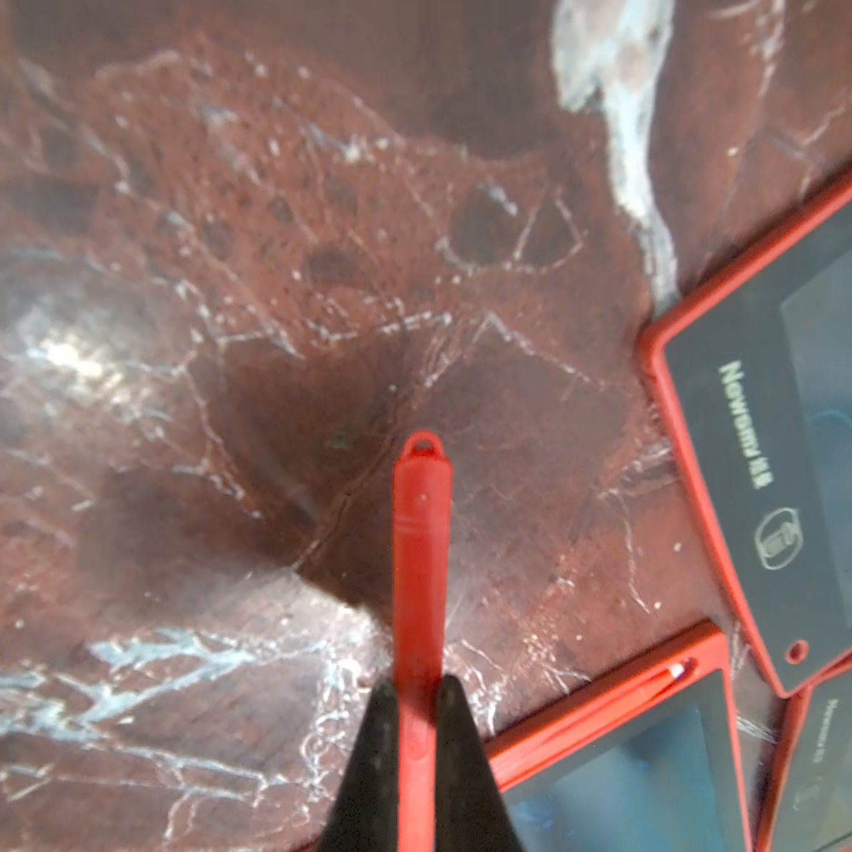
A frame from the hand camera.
- the thin red stylus at (422, 554) lateral position vs fingertips: Right by 1 mm
